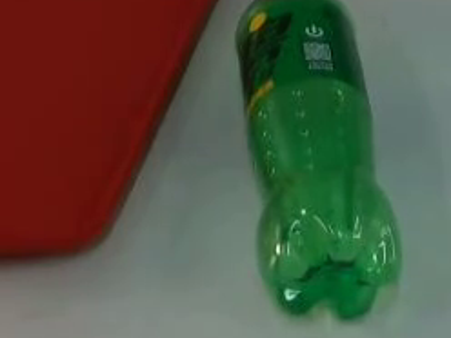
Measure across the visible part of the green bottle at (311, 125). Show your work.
Actual span ≈ 5.6 cm
Edges: (249, 132), (371, 119)
Span in the image = √((371 − 249)² + (132 − 119)²) = 123 px
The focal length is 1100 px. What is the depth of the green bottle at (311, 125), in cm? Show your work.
Depth = focal length × actual span / span in the image = 1100 × 5.6 / 123 = 50.1 cm
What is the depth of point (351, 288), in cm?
47.2
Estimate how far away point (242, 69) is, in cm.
53.6
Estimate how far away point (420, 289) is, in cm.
49.7
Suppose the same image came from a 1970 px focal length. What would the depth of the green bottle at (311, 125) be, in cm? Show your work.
Depth = focal length × actual span / span in the image = 1970 × 5.6 / 123 = 89.7 cm
